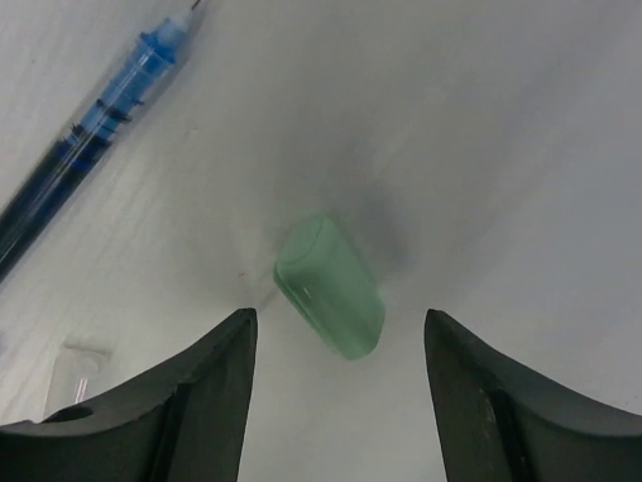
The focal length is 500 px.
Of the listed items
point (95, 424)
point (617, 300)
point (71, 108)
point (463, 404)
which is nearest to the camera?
point (95, 424)

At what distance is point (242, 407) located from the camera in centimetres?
12.4

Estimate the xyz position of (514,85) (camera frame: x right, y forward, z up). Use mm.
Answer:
(53, 132, 42)

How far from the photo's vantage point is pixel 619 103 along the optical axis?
0.14 meters

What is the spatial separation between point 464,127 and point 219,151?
67 mm

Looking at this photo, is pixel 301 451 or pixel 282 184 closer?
pixel 282 184

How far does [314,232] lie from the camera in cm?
13.8

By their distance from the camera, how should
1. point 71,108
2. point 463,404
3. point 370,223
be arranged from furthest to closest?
point 370,223 > point 71,108 > point 463,404

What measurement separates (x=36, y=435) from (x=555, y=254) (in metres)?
0.16

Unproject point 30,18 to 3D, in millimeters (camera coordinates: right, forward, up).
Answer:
(-61, 108, 47)

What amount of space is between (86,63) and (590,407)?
0.12m

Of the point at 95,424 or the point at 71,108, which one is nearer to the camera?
the point at 95,424

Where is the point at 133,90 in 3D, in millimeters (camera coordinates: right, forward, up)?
(-42, 114, 34)

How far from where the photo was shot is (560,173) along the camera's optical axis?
0.489 feet

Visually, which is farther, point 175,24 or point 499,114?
point 499,114

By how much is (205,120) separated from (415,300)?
0.09 m

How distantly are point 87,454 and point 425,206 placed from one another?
4.55 inches

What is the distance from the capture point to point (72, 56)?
0.370 feet

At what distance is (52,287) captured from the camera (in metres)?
0.14

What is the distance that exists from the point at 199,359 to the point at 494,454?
58mm

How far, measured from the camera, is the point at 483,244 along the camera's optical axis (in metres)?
0.16

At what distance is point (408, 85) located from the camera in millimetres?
128

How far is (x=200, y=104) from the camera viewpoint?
0.12 m
